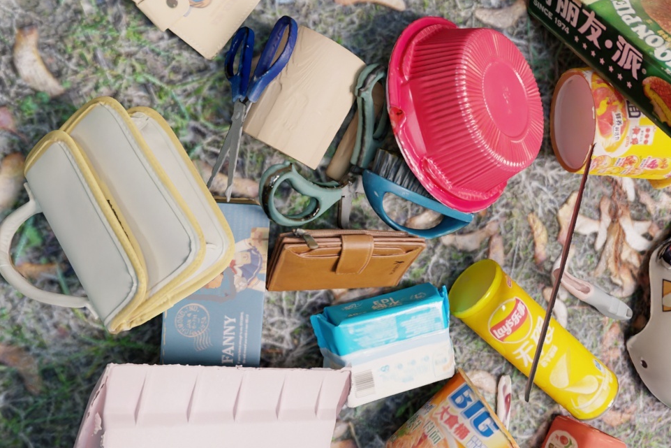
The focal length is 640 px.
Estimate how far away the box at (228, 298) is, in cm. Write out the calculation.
Edge pixels: (221, 196), (210, 365)
True size across the line of sight ≈ 15.2 cm
Size in the image = √((221 - 210)² + (365 - 196)²) = 169 px
Distance = focal length × true size / size in the image = 640 × 15.2 / 169 = 57.6 cm
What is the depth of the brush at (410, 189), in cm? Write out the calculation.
Edge pixels: (377, 150), (468, 225)
True size across the line of sight ≈ 11.5 cm
Size in the image = √((468 - 377)² + (225 - 150)²) = 118 px
Distance = focal length × true size / size in the image = 640 × 11.5 / 118 = 62.4 cm
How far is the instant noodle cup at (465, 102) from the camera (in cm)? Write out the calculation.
Edge pixels: (464, 28), (464, 212)
True size across the line of sight ≈ 17.4 cm
Size in the image = 212 - 28 = 184 px
Distance = focal length × true size / size in the image = 640 × 17.4 / 184 = 60.5 cm
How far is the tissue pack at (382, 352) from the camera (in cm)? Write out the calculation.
Edge pixels: (323, 362), (449, 325)
True size across the line of sight ≈ 13.1 cm
Size in the image = √((449 - 323)² + (362 - 325)²) = 131 px
Distance = focal length × true size / size in the image = 640 × 13.1 / 131 = 64.0 cm
